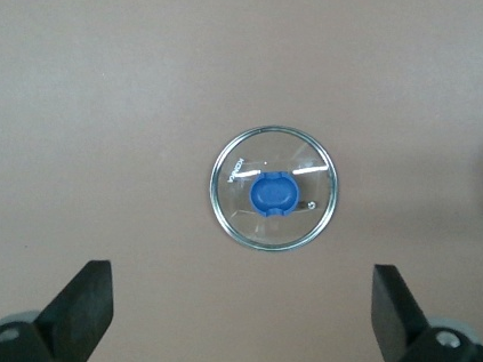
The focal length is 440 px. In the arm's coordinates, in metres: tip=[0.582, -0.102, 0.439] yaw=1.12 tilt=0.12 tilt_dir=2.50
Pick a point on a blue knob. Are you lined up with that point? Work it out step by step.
Blue knob: pixel (273, 192)
Spot straight below the gripper: (256, 181)
Gap right in the image ~ 0.020 m
Gap up in the image ~ -0.012 m
Image right, in the arm's axes = (cos(yaw), sin(yaw)) = (cos(1.12), sin(1.12)) = (0.436, 0.900)
Image up, in the arm's axes = (-sin(yaw), cos(yaw)) = (-0.900, 0.436)
Move = gap right * image right + gap up * image up = 0.020 * (0.436, 0.900) + (-0.012) * (-0.900, 0.436) = (0.020, 0.013) m
New position = tip + move = (0.582, -0.102) + (0.020, 0.013) = (0.602, -0.089) m
Distance to move = sqrt(0.020**2 + 0.013**2) = 0.024 m
Lined up (within 0.02 m)? 0.024 >= 0.02, so no
